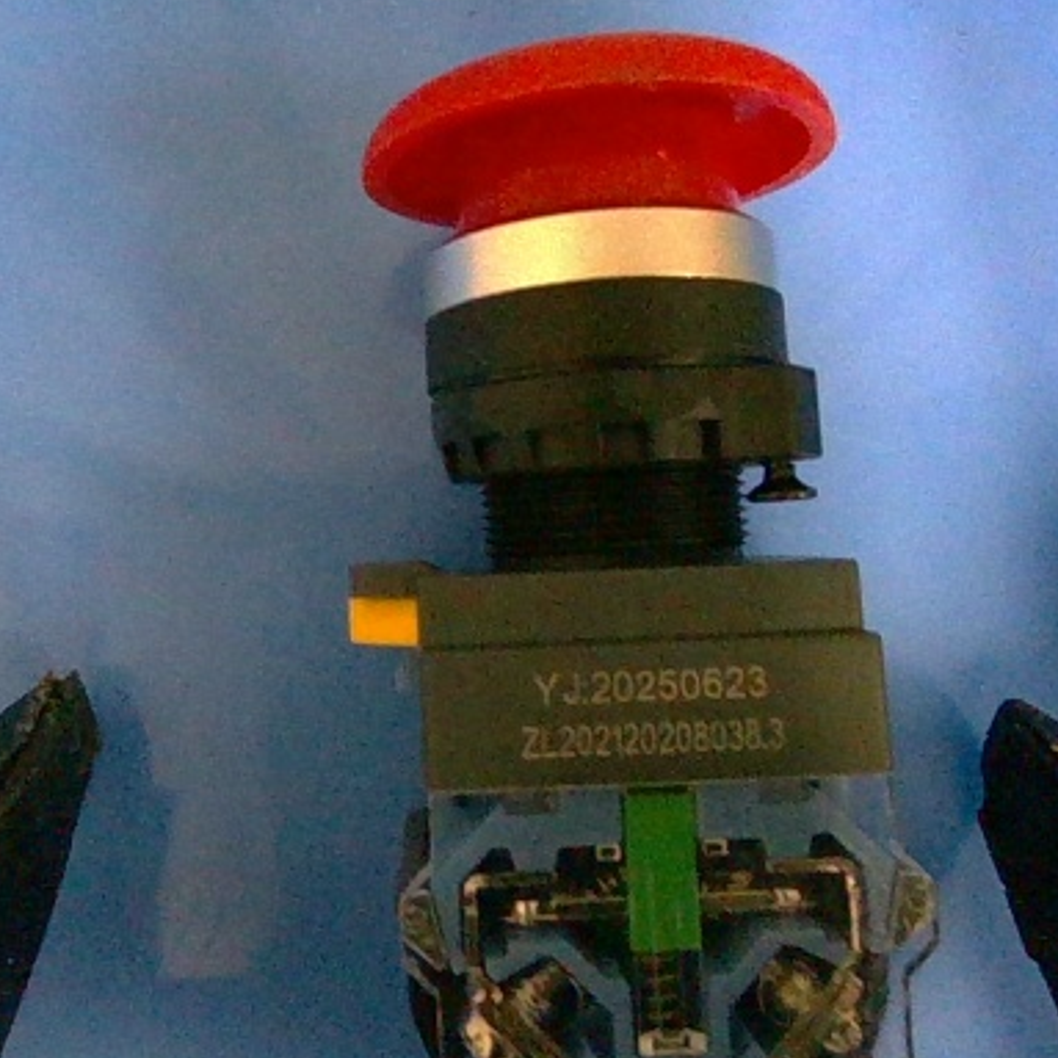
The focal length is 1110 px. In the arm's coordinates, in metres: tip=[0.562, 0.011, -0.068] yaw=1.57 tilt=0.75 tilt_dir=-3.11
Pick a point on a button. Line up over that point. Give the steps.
Button: at (625, 606)
Going straight down, the gripper lands at: (515, 690)
Error right in the picture: about 0.005 m
Error up in the picture: about 0.006 m
Picture right, in the arm's axes = (cos(yaw), sin(yaw)) = (cos(1.57), sin(1.57)) = (0.001, 1.000)
Picture up, in the arm's axes = (-sin(yaw), cos(yaw)) = (-1.000, 0.001)
Move = error right * picture right + error up * picture up = 0.005 * (0.001, 1.000) + 0.006 * (-1.000, 0.001) = (-0.006, 0.005) m
Goal = tip + move = (0.562, 0.011) + (-0.006, 0.005) = (0.556, 0.016) m
Distance to move = sqrt((-0.006)^2 + 0.005^2) = 0.008 m
Already lined up (within 0.02 m)? 0.008 < 0.02, so yes
